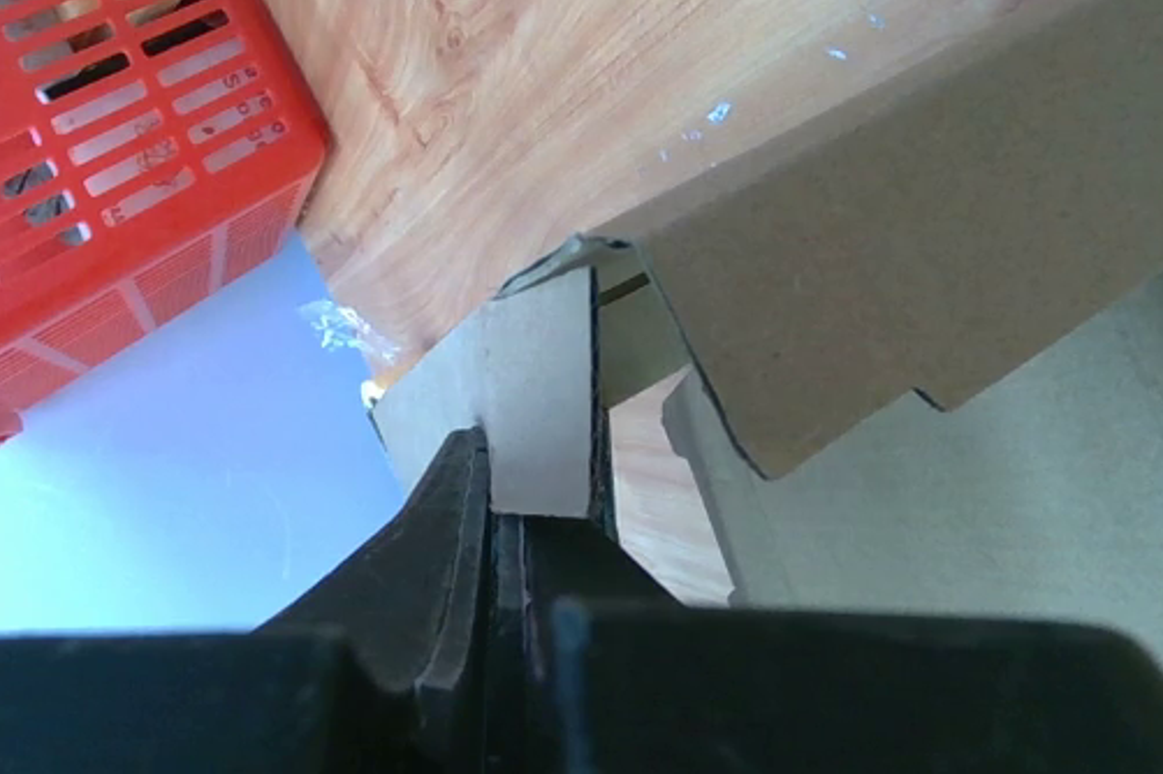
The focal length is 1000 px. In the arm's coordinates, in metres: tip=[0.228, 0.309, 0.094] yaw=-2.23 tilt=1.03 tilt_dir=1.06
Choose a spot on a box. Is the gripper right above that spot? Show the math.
Box: at (971, 302)
Going straight down, the gripper lands at: (880, 228)
Error right in the picture ≈ 0.037 m
Error up in the picture ≈ 0.059 m (measured in the arm's xy plane; from this camera angle, the point appears below the landing spot)
Picture right, in the arm's axes = (cos(yaw), sin(yaw)) = (cos(-2.23), sin(-2.23)) = (-0.612, -0.790)
Picture up, in the arm's axes = (-sin(yaw), cos(yaw)) = (0.790, -0.612)
Move = error right × picture right + error up × picture up = 0.037 × (-0.612, -0.790) + 0.059 × (0.790, -0.612) = (0.024, -0.065) m
New position = tip + move = (0.228, 0.309) + (0.024, -0.065) = (0.252, 0.244) m
Distance to move = √(0.024² + (-0.065)²) = 0.069 m
Lined up (within 0.02 m)? 0.069 ≥ 0.02, so no
